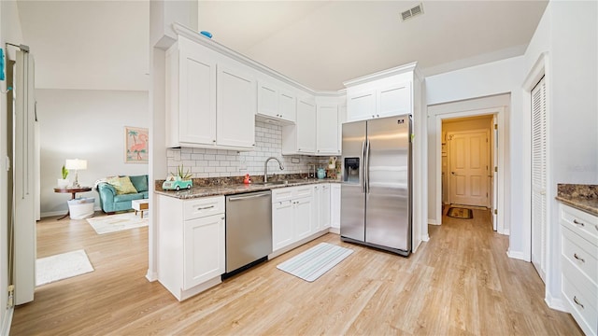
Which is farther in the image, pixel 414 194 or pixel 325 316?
pixel 414 194

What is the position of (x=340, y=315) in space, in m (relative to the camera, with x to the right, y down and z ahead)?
(0.33, 1.17, 1.75)

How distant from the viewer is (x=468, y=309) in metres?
1.81

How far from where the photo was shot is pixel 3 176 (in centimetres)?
145

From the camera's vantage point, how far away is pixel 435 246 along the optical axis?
3.21 meters

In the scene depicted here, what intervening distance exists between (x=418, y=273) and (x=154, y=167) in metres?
3.05

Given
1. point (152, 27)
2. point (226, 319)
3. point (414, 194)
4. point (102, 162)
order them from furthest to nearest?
point (102, 162) > point (414, 194) > point (152, 27) > point (226, 319)

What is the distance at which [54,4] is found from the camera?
278 centimetres

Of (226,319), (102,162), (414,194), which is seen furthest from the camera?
(102,162)

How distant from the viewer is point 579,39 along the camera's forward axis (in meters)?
1.74

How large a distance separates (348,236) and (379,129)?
1639 millimetres

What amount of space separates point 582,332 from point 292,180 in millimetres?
3283

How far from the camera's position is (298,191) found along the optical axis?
10.2ft

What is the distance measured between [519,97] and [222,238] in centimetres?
397

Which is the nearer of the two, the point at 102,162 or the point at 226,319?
the point at 226,319

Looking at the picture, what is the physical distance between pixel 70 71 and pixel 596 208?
7.81m

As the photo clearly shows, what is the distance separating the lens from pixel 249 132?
285 centimetres

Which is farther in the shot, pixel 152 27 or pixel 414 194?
pixel 414 194

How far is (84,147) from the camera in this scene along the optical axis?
5.74m

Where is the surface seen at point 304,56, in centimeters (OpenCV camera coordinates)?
(11, -235, 465)

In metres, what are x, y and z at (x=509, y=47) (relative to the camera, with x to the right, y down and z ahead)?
(3.48, -2.00, 3.65)

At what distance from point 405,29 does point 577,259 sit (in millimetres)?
3694

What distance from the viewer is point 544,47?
1.96 meters
